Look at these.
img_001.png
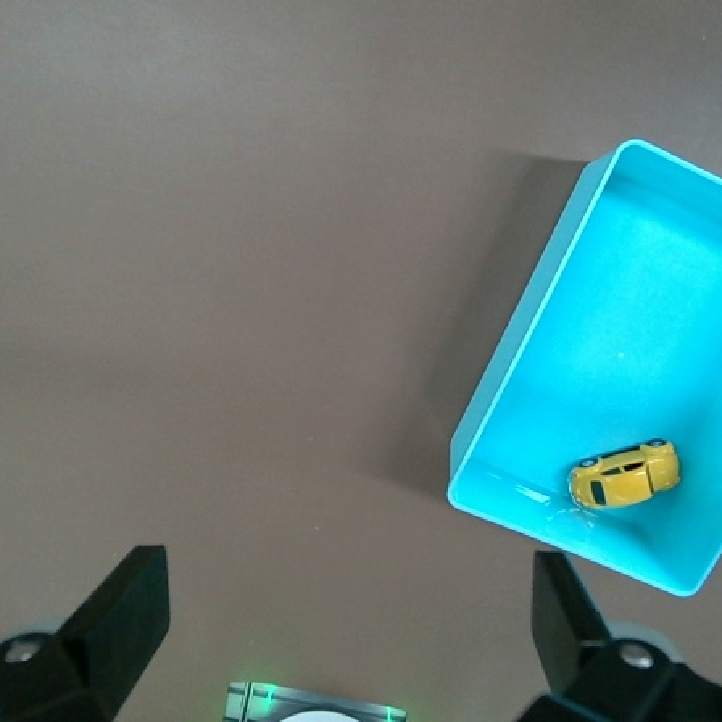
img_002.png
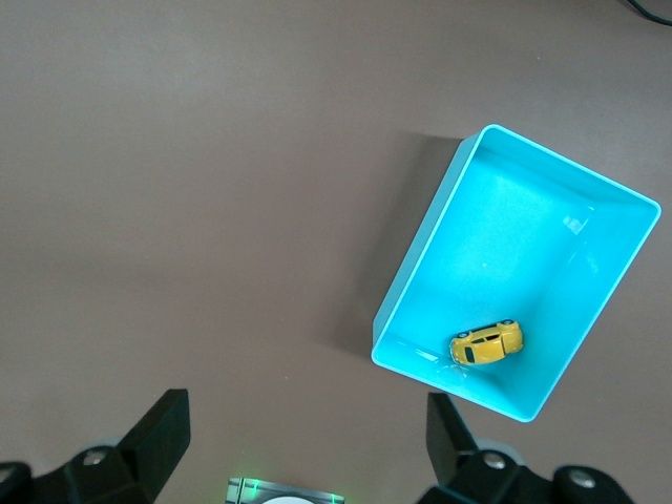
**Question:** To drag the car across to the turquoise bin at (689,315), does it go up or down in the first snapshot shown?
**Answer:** up

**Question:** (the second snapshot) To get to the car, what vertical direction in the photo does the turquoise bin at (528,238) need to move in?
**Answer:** down

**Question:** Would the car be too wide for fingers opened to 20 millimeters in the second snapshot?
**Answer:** Yes.

